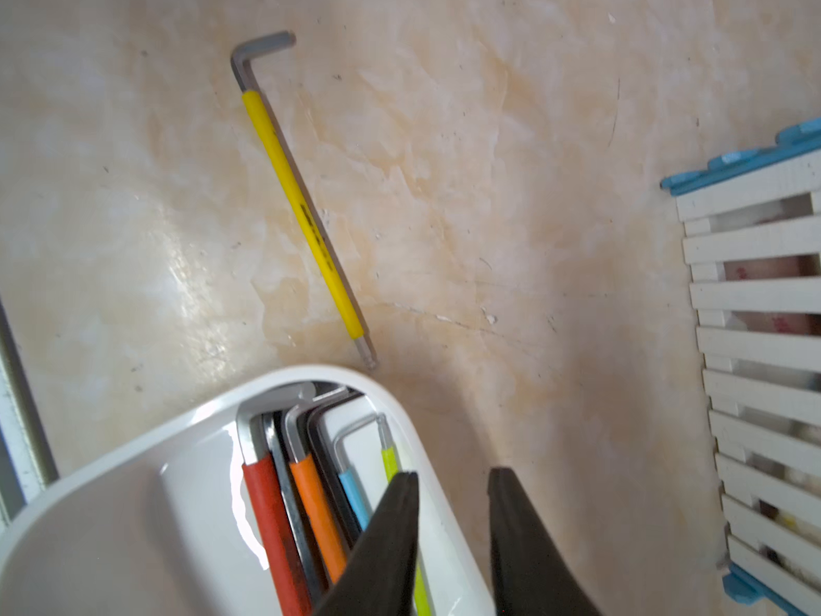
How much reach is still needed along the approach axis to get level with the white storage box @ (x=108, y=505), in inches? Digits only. 1.8
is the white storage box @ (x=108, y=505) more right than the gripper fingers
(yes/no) no
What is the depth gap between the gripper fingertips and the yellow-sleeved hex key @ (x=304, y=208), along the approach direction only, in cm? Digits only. 13.8
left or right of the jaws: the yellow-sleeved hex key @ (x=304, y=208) left
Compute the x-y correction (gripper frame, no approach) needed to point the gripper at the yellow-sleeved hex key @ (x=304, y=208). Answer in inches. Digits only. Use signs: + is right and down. (-3.3, -1.6)
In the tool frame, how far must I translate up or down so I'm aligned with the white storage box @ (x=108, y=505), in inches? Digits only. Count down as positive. 2.8
